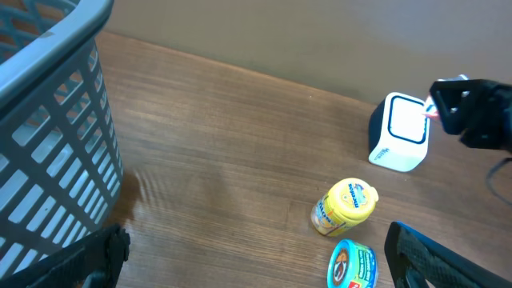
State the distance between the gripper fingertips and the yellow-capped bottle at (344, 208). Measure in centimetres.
The fingertips are 26.4 centimetres from the yellow-capped bottle at (344, 208).
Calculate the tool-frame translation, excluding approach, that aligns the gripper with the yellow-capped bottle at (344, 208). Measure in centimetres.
The alignment correction needed for the yellow-capped bottle at (344, 208) in the end effector's frame is 11.2 centimetres to the right and 14.6 centimetres down.
